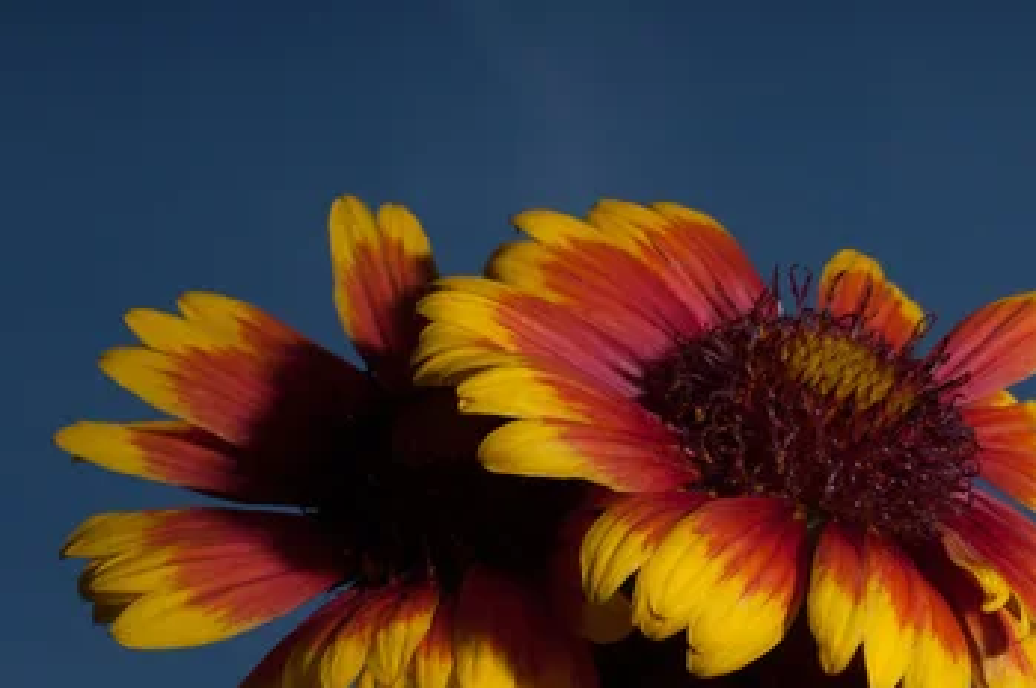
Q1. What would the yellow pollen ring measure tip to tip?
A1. approximately 1.2 centimeters

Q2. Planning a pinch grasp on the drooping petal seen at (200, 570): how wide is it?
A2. approximately 1.1 centimeters

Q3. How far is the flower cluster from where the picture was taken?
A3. approximately 29.5 centimeters

